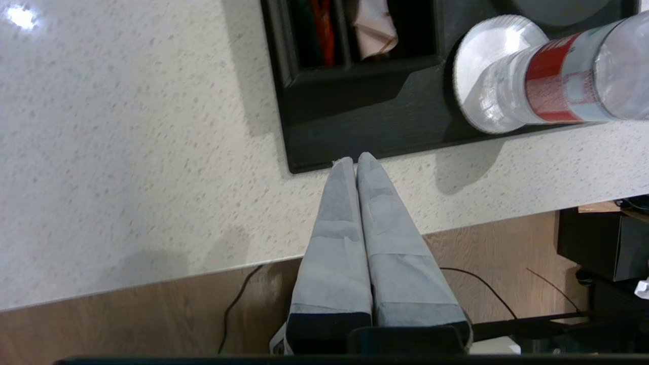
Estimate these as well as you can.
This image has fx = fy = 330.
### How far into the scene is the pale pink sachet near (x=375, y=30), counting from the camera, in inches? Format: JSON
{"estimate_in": 8.7}

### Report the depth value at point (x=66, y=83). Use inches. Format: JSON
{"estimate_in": 10.2}

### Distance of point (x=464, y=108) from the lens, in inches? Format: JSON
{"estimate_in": 12.3}

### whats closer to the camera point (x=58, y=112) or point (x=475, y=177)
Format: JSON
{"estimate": "point (x=58, y=112)"}

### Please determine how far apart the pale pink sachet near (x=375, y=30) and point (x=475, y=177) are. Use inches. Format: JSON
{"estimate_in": 7.9}

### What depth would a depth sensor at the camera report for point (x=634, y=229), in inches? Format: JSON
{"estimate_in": 42.8}

